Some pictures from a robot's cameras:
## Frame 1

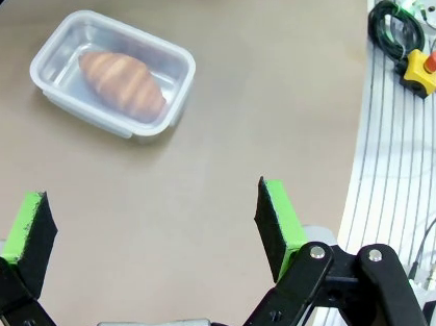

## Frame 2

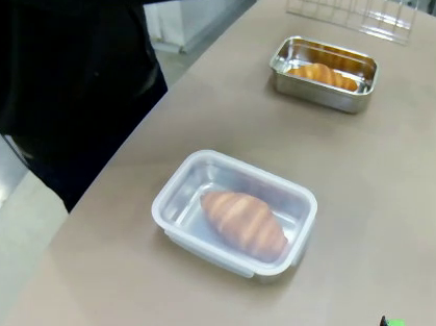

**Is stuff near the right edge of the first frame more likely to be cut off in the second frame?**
yes

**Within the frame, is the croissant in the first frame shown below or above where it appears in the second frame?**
above

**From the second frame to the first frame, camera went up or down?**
down

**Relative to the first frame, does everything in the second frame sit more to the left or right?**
right

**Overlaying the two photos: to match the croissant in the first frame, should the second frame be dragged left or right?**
left

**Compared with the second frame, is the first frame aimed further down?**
yes

